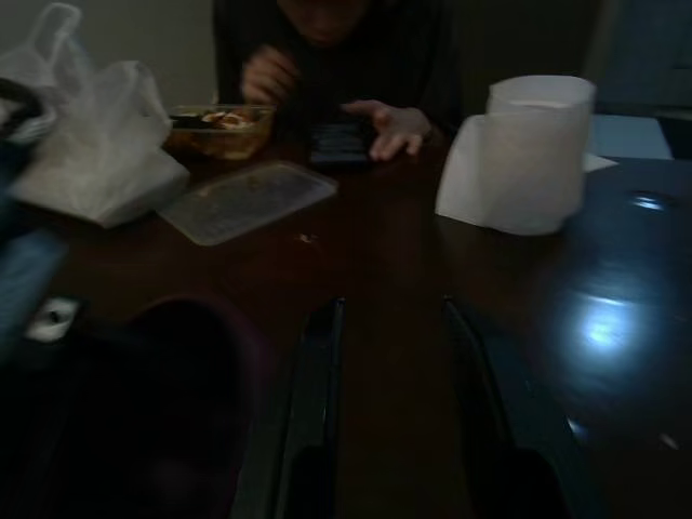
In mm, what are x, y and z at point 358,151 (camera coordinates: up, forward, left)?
(118, 521, -16)

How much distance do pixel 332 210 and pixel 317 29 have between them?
1.000 feet

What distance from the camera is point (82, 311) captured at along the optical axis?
0.631ft

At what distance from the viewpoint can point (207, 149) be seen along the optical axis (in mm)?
548

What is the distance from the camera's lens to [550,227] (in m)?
0.37

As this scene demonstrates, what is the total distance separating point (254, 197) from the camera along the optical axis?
0.45 meters

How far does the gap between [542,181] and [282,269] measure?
8.48 inches

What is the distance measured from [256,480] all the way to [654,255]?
374 mm

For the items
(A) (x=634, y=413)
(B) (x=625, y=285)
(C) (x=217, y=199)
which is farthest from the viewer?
(C) (x=217, y=199)

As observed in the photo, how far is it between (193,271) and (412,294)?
17.0cm

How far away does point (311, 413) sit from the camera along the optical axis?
0.07 metres

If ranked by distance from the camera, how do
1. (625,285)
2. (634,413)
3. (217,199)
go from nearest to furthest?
(634,413) < (625,285) < (217,199)

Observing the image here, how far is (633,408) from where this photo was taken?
0.22 meters

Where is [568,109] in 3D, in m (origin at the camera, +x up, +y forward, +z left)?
(0.103, 0.318, -0.163)

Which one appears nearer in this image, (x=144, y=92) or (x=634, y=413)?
(x=634, y=413)

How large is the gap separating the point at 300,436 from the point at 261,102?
0.62 meters

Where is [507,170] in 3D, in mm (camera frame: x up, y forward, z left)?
(65, 352, -131)

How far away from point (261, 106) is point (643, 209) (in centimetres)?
47.8

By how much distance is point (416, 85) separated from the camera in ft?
2.24

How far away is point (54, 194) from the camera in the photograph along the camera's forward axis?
39.2cm

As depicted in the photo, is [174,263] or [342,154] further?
[342,154]

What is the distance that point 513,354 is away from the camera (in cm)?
8.0
